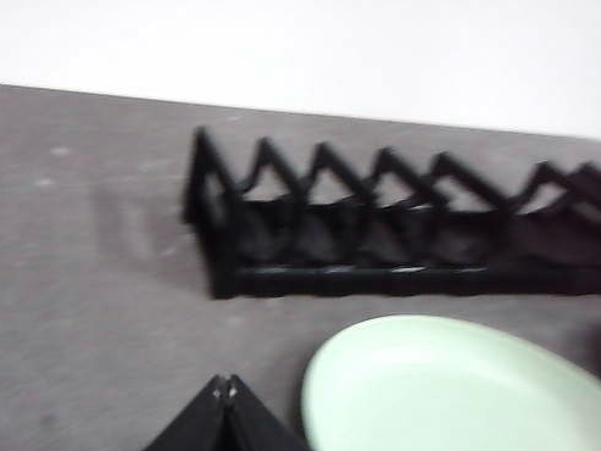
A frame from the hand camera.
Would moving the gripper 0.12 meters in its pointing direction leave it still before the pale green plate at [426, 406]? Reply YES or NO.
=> YES
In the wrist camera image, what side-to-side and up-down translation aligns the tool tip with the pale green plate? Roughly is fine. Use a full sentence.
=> For a straight-on approach to the pale green plate, shift the end effector 0.11 meters right and 0.11 meters down.
